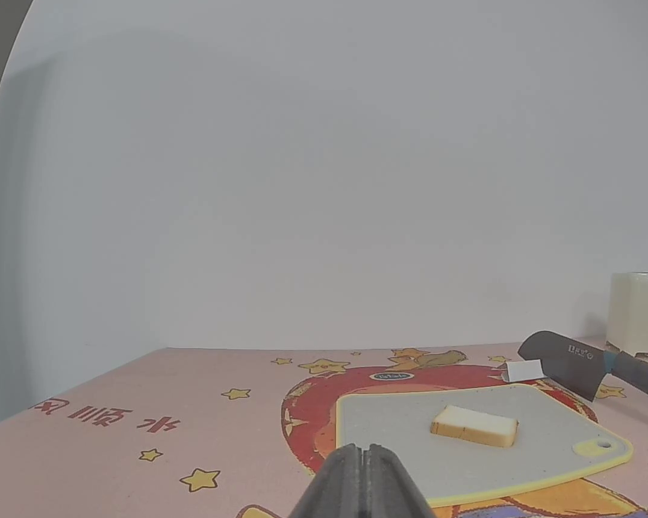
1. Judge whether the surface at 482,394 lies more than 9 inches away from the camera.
yes
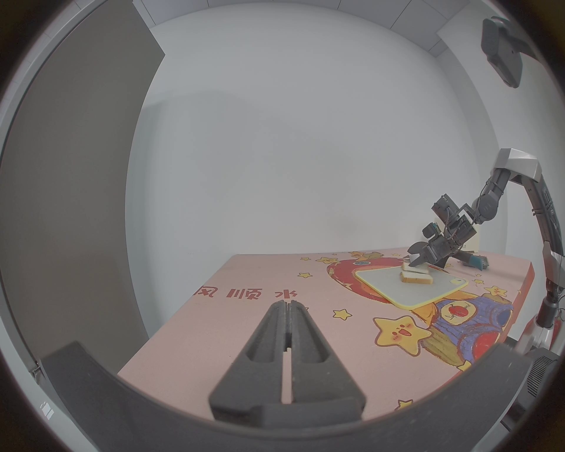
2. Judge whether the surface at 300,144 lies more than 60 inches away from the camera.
no
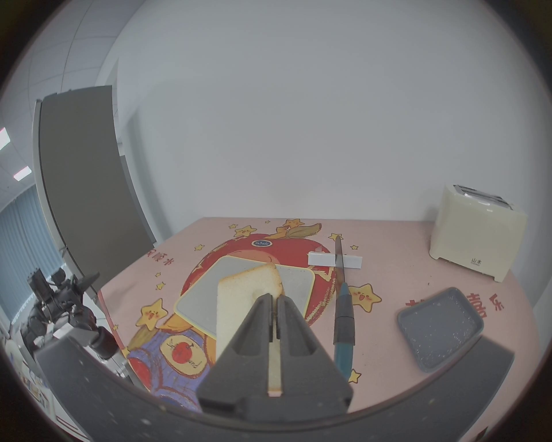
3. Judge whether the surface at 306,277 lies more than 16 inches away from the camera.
no
